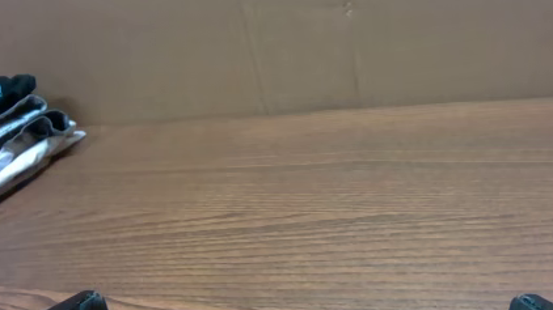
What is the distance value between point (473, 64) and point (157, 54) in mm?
472

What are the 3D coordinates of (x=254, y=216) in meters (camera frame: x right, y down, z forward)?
(-0.021, 0.064, 0.444)

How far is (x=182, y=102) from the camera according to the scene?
0.715 meters

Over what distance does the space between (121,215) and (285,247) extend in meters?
0.216

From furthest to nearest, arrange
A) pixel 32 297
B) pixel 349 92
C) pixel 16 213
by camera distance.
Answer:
pixel 349 92, pixel 16 213, pixel 32 297

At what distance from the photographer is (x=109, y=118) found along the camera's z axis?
77.5 centimetres

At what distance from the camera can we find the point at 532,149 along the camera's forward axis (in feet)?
1.459

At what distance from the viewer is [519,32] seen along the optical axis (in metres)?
0.529

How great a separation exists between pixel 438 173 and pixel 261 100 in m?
0.322

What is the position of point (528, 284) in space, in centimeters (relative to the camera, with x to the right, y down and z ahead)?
(18.4, 9.5, 29.5)

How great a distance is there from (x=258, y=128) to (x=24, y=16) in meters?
0.430

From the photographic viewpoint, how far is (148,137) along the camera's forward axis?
692 millimetres

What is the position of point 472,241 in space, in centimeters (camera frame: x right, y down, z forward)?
(16.5, 7.3, 34.5)

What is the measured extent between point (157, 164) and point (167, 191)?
3.37 inches

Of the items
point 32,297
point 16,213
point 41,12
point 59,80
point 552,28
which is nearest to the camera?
point 32,297

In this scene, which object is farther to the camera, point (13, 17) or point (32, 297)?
point (13, 17)

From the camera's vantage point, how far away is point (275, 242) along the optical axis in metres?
0.398

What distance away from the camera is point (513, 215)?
361 mm

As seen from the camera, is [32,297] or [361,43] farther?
[361,43]

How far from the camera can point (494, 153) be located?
45.3cm

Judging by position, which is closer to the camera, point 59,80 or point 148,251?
point 148,251

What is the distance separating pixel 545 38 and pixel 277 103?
0.383 m

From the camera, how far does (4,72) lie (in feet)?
2.576
